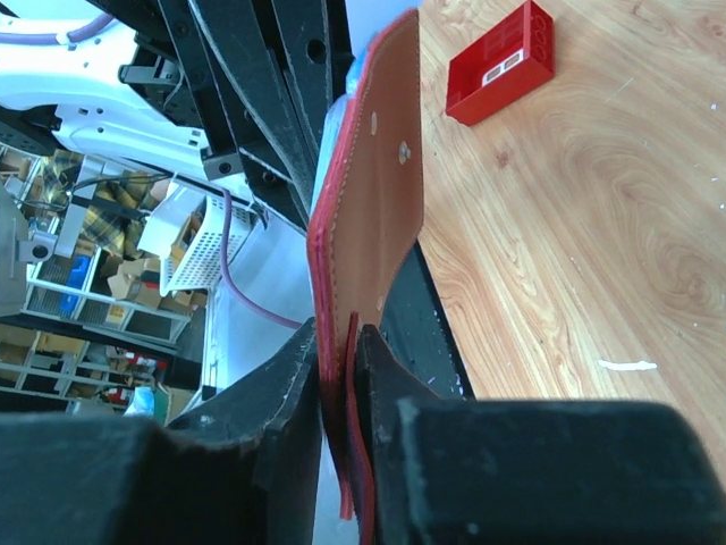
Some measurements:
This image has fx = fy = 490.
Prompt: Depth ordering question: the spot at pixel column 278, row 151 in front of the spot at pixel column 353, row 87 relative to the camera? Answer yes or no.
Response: No.

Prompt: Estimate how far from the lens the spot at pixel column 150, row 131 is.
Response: Approximately 18.1 in.

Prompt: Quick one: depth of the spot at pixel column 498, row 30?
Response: Approximately 17.1 in.

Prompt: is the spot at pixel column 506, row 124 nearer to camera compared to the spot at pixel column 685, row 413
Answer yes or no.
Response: No.

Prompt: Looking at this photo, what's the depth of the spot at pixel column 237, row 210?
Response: Approximately 37.4 in.

